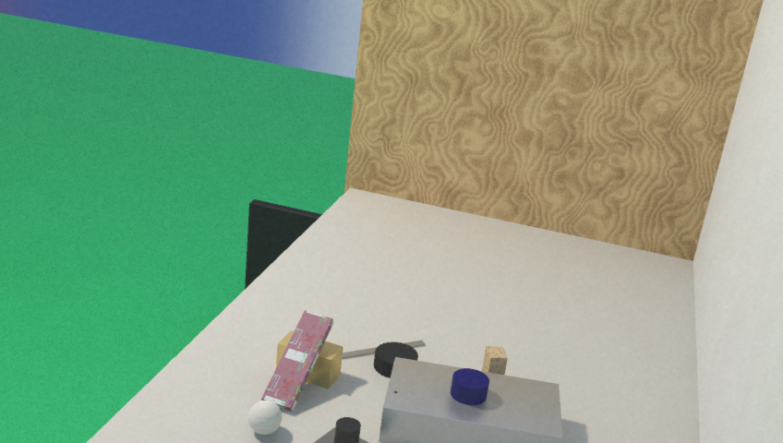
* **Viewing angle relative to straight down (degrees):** 67°
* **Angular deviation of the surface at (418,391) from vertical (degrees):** 90°
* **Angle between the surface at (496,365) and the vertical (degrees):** 0°
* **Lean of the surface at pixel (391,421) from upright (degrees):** 0°
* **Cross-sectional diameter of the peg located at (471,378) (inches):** 1.8 in
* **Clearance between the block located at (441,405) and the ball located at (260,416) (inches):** 4.6 in
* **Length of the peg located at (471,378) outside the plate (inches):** 0.9 in
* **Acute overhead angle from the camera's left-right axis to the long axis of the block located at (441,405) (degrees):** 7°
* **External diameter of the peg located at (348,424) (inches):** 1.1 in
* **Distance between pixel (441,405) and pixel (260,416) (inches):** 8.5 in
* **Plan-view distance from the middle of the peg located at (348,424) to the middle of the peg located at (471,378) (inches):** 6.5 in
